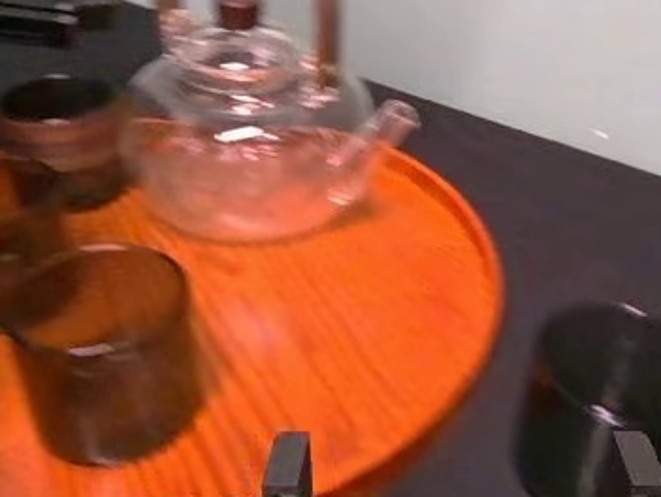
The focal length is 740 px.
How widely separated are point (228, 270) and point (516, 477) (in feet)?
0.618

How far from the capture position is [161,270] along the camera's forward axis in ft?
1.021

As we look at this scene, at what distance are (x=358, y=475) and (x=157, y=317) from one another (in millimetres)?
110

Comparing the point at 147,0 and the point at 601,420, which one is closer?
the point at 601,420

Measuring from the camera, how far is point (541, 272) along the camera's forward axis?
15.93 inches

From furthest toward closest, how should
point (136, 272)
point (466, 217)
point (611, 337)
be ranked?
point (466, 217)
point (136, 272)
point (611, 337)

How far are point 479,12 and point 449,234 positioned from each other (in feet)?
0.711

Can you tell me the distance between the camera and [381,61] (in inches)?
24.92

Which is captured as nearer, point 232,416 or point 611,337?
point 611,337

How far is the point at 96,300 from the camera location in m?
0.322

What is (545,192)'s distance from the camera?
47.8cm

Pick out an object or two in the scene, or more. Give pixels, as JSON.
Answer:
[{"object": "glass", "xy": [605, 411]}]

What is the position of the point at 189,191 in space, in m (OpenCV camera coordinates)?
(-0.073, -0.031, 0.406)

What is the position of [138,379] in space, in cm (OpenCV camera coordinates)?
(-6.8, 4.7, 28.0)

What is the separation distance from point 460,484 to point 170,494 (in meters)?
0.110

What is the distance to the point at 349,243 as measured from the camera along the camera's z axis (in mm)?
423

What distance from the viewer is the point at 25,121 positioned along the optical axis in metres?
0.415

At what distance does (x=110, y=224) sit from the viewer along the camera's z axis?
44.3cm
